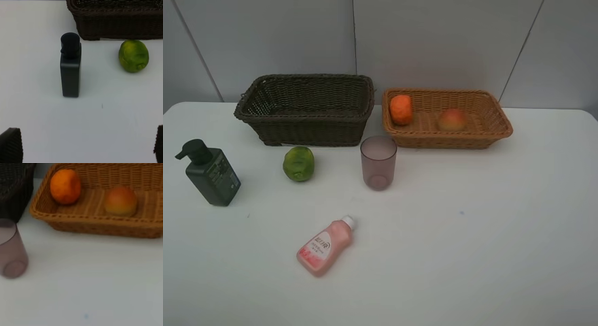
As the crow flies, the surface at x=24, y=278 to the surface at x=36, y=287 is 33 millimeters.
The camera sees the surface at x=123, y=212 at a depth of 615 millimeters.
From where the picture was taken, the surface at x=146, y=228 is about 562 millimeters away.
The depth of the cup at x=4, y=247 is 516 millimeters.
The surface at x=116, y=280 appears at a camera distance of 543 millimeters.
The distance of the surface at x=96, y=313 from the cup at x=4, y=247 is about 186 millimeters.
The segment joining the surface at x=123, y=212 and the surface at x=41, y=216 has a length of 161 millimeters.
